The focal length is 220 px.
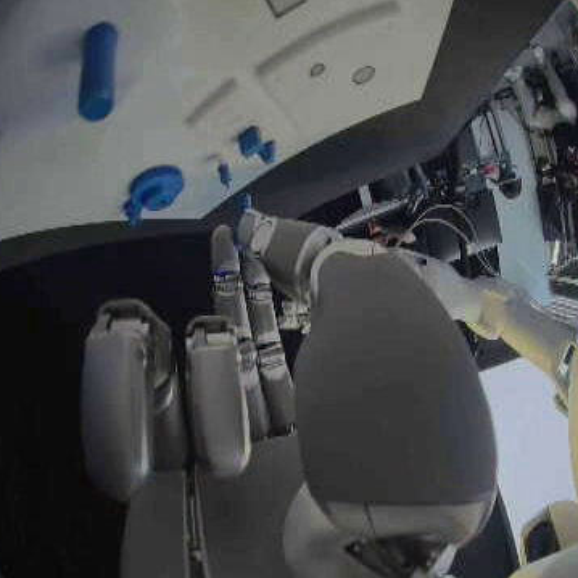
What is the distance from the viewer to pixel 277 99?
0.552ft

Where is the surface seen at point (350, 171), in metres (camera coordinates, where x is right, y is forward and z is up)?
(0.136, 0.459, 0.217)

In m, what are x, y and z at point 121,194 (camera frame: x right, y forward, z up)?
(-0.183, 0.191, 0.085)

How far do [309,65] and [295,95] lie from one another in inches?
1.36

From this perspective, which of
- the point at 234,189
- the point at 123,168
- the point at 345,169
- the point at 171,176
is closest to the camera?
the point at 123,168

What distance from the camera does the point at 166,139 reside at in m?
0.161

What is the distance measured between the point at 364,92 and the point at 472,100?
234mm

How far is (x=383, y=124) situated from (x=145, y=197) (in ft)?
1.077

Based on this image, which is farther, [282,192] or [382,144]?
[282,192]

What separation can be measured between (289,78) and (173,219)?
29.2cm

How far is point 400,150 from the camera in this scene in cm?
40.3

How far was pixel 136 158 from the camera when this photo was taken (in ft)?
0.524

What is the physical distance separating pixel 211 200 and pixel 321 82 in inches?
9.43

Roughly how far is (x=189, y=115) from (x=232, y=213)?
12.30 inches

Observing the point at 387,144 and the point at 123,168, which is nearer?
the point at 123,168

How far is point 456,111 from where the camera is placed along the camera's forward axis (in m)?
0.262

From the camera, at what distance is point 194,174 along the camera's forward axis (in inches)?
9.42

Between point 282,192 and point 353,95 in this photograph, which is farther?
point 282,192

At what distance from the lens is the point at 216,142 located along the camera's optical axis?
0.654 feet

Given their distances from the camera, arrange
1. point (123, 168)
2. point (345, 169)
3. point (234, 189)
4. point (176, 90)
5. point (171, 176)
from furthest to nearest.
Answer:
point (345, 169)
point (234, 189)
point (171, 176)
point (123, 168)
point (176, 90)

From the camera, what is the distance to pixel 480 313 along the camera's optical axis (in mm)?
385

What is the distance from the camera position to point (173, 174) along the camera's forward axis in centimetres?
20.5

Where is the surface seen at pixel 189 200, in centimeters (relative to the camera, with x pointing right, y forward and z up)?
(-15.1, 30.2, 10.8)
